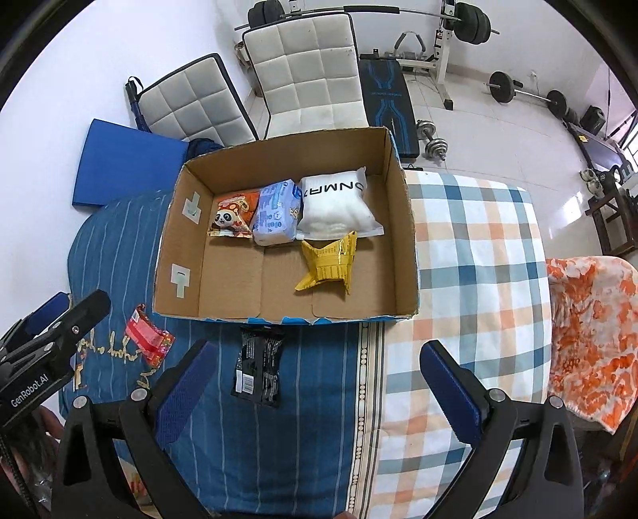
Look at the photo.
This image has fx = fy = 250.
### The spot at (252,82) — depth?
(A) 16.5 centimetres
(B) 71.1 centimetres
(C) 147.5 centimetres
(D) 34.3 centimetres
(C)

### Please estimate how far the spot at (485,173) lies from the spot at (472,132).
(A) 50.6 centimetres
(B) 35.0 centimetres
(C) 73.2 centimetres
(B)

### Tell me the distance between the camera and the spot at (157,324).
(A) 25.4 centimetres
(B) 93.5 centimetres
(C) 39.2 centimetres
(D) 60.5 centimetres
(C)

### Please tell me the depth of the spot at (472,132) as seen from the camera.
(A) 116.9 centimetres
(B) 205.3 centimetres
(A)

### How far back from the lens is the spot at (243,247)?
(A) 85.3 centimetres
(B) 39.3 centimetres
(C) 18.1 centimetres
(B)

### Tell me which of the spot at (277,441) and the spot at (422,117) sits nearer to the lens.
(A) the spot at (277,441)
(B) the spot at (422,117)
(A)

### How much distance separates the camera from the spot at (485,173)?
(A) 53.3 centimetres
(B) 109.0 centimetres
(B)

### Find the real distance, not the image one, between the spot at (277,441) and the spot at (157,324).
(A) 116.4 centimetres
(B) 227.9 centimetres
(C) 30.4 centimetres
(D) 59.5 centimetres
(C)

